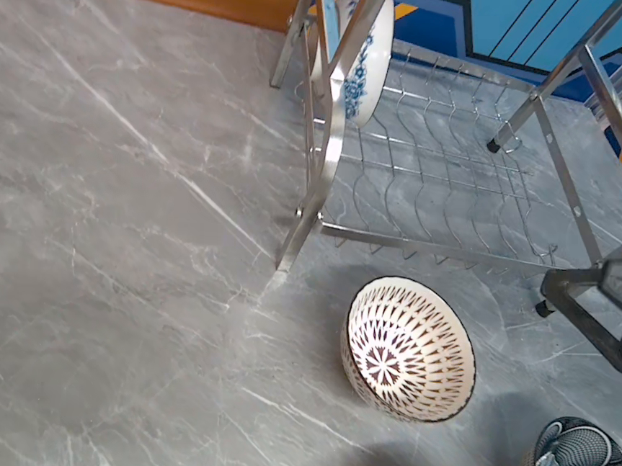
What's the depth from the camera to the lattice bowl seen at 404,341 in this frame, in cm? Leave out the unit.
42.0
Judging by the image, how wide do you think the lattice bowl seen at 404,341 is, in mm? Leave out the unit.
108
